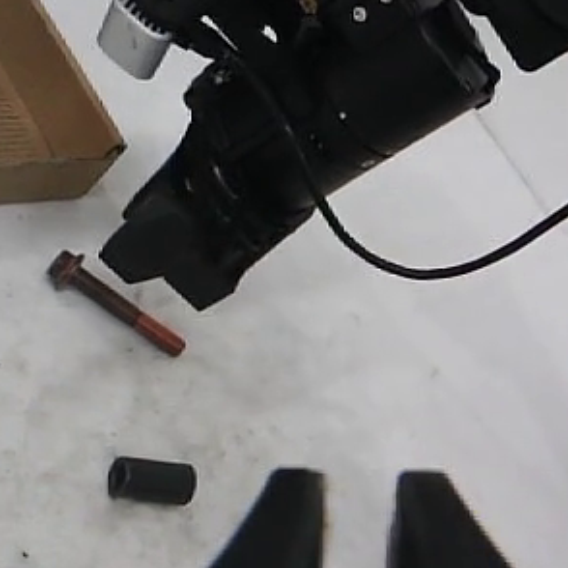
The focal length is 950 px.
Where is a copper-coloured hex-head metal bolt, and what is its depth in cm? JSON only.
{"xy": [68, 275], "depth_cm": 44.5}
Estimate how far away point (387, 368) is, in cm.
57.7
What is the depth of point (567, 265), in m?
0.829
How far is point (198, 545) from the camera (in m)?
0.414
